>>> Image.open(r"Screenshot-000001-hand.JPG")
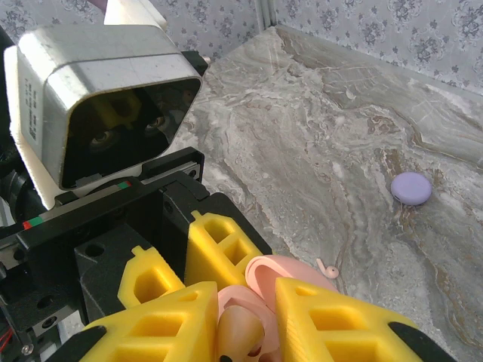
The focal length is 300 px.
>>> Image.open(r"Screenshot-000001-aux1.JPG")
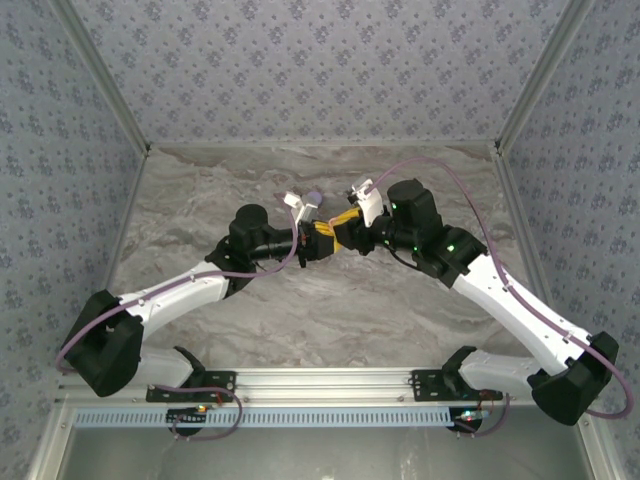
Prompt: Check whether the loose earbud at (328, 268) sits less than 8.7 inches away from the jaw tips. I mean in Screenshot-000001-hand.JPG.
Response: no

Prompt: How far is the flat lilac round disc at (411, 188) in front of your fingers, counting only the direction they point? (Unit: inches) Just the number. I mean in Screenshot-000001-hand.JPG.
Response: 11.2

